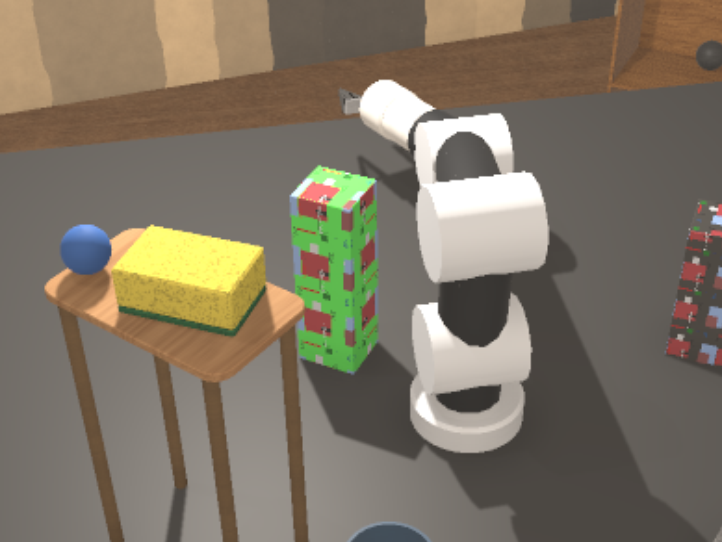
Is the ball at (86,249) further away from the camera than the box at (336,268)? Answer in JSON. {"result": false}
Tell me how far it is between the box at (336,268) and the ball at (86,249). (Unit: mm) Answer in JSON. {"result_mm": 349}
How much farther from the viewer is the surface at (314,164) than the surface at (240,457)? (Unit: mm) Answer in JSON. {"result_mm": 461}
Depth estimate for the surface at (309,277), please. (Unit: mm) Answer in JSON. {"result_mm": 1184}
The surface at (708,489) is how far from the camera? (Unit: mm) Answer in JSON. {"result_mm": 1096}
Which of these is closer to the viewer: the surface at (459,158) or the surface at (489,221)? Answer in JSON. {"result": "surface at (489,221)"}
how far away is the surface at (116,537) from the camera in this shot
(Unit: mm) Answer in JSON. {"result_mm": 1038}
